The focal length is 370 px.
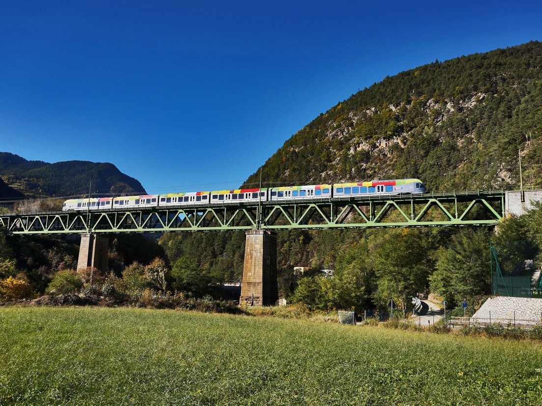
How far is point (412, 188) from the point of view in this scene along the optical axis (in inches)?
1706

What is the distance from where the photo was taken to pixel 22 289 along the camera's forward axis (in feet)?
126

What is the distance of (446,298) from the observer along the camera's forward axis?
36.2 meters

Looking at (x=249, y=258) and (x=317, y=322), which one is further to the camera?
(x=249, y=258)

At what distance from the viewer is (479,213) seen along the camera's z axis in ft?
159

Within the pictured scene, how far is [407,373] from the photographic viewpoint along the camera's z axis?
9.91 meters

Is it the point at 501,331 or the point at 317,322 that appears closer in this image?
the point at 501,331

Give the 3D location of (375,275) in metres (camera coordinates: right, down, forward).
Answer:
(14.35, 10.00, 50.47)

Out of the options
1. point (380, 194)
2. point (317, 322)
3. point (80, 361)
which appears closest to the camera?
point (80, 361)

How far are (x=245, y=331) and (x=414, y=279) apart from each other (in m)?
31.1

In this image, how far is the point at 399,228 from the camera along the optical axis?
67.1 metres

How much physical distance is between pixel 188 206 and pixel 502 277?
42.1 metres

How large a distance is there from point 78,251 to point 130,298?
4946 centimetres

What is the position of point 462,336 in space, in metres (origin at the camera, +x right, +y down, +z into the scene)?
(9.17, 6.42, 17.63)

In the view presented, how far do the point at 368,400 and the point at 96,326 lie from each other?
14.0 metres

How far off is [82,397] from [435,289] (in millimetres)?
40137

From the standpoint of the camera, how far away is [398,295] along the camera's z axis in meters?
41.6

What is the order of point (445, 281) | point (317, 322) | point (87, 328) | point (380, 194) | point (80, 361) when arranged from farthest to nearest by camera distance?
point (380, 194), point (445, 281), point (317, 322), point (87, 328), point (80, 361)

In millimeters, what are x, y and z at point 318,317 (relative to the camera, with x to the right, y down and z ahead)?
(4037, 9698, 31244)

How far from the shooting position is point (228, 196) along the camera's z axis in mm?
53241

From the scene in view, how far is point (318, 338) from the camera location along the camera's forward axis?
55.2 feet

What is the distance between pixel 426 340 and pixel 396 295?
87.7 ft

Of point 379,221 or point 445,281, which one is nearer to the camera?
point 445,281
